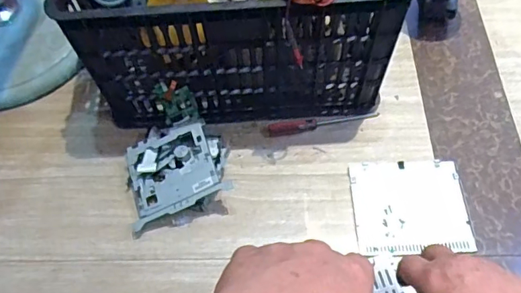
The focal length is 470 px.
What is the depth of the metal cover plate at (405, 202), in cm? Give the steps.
Edges: (353, 210), (467, 211)
Real size parallel to the image plane ≈ 18.5 cm
Size in pixels = √((467 - 353)² + (211 - 210)²) = 114 px
Depth = focal length × real size / size in pixels = 470 × 18.5 / 114 = 76.3 cm
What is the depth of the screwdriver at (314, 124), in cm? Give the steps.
Edges: (264, 131), (379, 112)
Real size parallel to the image plane ≈ 20.6 cm
Size in pixels = √((379 - 264)² + (131 - 112)²) = 117 px
Depth = focal length × real size / size in pixels = 470 × 20.6 / 117 = 82.8 cm
